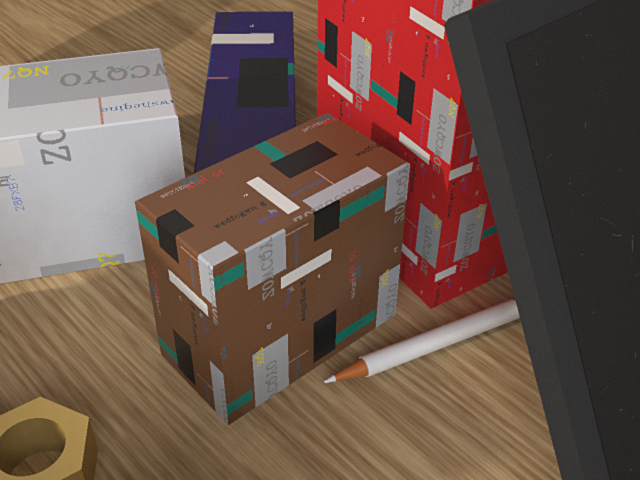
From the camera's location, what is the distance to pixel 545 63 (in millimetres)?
191

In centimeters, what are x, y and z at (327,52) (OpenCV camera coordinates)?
(0.3, -8.5, 37.3)

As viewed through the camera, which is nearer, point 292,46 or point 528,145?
point 528,145

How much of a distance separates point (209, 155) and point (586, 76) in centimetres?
22.9

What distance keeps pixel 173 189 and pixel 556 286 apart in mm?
153

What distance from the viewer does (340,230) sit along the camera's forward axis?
307 mm

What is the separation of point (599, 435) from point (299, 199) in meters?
0.133

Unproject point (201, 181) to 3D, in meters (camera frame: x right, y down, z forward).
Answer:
(-0.044, -0.022, 0.305)

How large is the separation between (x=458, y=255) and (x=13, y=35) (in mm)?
376

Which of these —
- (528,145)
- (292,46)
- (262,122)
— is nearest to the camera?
(528,145)

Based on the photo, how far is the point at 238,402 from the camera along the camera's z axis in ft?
1.050

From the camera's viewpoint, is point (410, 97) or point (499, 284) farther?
point (499, 284)

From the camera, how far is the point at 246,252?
0.277 meters

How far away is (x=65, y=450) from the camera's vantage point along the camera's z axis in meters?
0.291

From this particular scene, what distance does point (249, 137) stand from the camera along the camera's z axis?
16.08 inches

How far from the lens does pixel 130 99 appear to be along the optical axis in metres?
0.360

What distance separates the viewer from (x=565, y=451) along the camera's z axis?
214 millimetres
